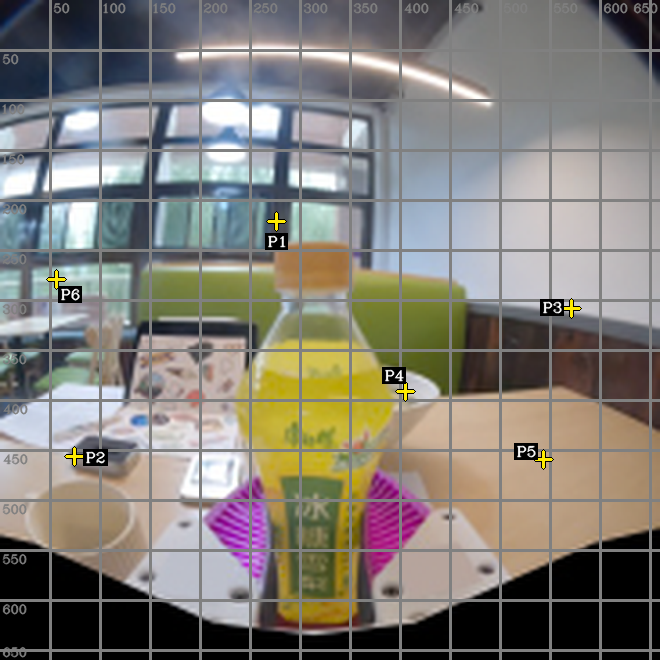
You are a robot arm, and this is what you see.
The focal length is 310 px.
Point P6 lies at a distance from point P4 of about 352.4 centimetres.
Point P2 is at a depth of 25.8 centimetres.
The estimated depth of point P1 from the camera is 305.1 centimetres.
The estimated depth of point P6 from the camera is 227.8 centimetres.
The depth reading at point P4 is 44.0 centimetres.
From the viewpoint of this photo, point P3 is 99.4 centimetres away.
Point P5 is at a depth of 35.8 centimetres.
